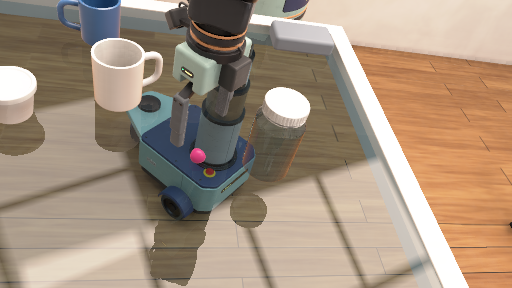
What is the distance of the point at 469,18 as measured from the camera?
10.214ft

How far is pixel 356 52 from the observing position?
3.086m

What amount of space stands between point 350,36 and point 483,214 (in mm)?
1499

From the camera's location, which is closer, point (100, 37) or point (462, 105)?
point (100, 37)

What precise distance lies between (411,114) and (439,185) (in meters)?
0.566

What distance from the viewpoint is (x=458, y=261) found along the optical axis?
1.987 m

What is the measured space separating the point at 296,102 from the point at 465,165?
2.221 metres

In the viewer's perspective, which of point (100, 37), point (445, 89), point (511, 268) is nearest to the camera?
point (100, 37)

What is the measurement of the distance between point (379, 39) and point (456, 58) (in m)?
0.706

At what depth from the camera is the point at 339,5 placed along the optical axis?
2.896m

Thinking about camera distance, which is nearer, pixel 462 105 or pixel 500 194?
pixel 500 194

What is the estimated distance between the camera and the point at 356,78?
0.895 meters

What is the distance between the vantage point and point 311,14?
2.917 metres

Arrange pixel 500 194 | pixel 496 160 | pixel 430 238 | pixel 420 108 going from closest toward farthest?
pixel 430 238
pixel 500 194
pixel 496 160
pixel 420 108

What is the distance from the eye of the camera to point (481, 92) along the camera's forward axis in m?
3.095

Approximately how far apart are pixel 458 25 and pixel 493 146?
3.258 ft

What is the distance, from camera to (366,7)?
9.627ft

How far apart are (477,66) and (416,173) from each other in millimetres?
1526

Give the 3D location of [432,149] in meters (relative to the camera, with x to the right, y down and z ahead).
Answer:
(1.022, 0.032, 2.515)

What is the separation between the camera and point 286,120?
56.4 centimetres

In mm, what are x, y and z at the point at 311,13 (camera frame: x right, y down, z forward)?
(372, -875, 2912)

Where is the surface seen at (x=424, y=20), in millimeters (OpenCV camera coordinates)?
(1192, -874, 3074)

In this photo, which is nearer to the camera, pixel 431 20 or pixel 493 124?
pixel 493 124
